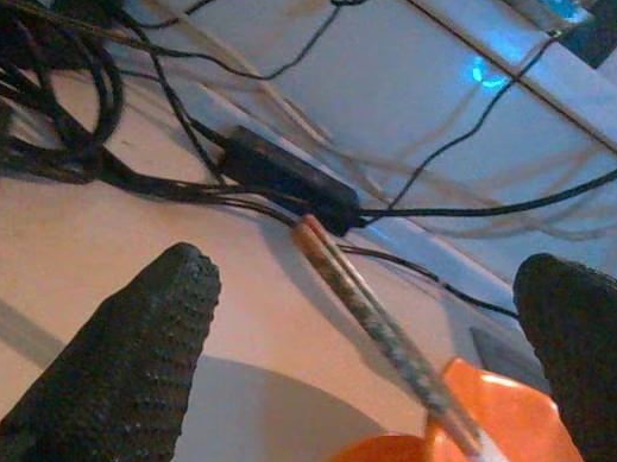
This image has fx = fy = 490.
For the spot at (x=13, y=264) versus the spot at (x=598, y=419), the deeper object is the spot at (x=13, y=264).
The segment joining the spot at (x=354, y=250) and the spot at (x=303, y=90) has a length of 15.6 centimetres.
Looking at the spot at (x=354, y=250) and the spot at (x=62, y=116), what sits nearer the lens is the spot at (x=62, y=116).
The spot at (x=303, y=90) is at a depth of 44.7 centimetres.
From the lens, the spot at (x=449, y=99) is about 43.0 centimetres away.
From where the picture was taken, the spot at (x=284, y=39) is about 43.1 centimetres away.
